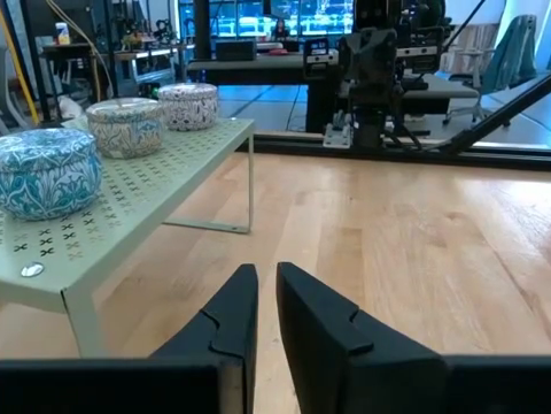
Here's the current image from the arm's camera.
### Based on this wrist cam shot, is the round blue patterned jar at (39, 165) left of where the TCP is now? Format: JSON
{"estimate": true}

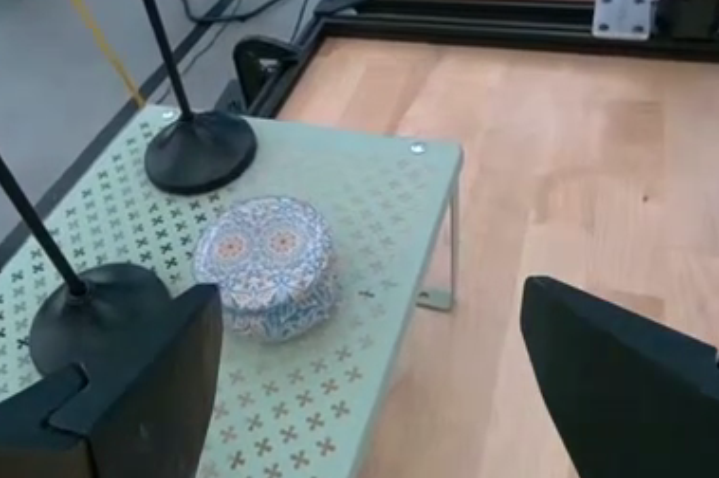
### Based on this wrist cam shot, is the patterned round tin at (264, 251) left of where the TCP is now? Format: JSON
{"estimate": true}

